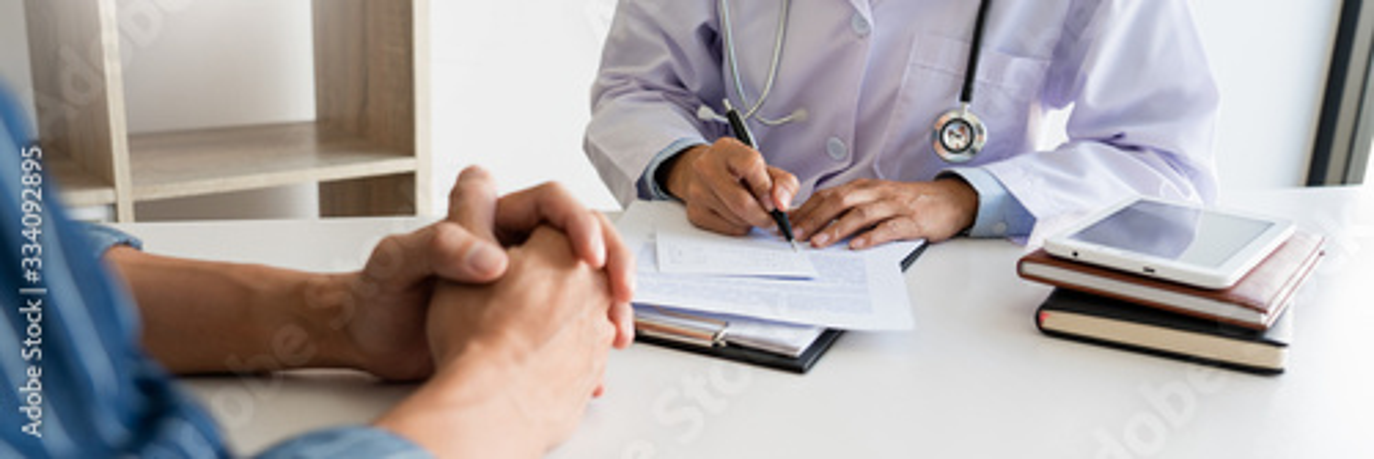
What's the physical length of the pen at column 748, row 141? Give it in m. Answer in a sentence.
=> The span of the pen at column 748, row 141 along its longest direction is 0.15 meters.
Estimate the real-world distance between the clipboard at column 732, row 350 and the white tablet at column 1172, row 240. Give it in m. Answer in a sentence.
=> The estimated distance from the white tablet at column 1172, row 240 to the clipboard at column 732, row 350 is 0.37 meters.
Can u tell how long the brown notebook at column 1191, row 300 is
Give it in m. Answer in a sentence.
=> The overall length of the brown notebook at column 1191, row 300 works out to 0.20 meters.
Tell me the distance from the viewpoint to the pen at column 748, row 141. Give it in m. Answer in a sentence.
=> From the viewpoint of this photo, the pen at column 748, row 141 is 1.65 meters away.
From this vantage point, how far off is the brown notebook at column 1191, row 300? Give it in m. Answer in a sentence.
=> The estimated depth of the brown notebook at column 1191, row 300 from the camera is 1.32 meters.
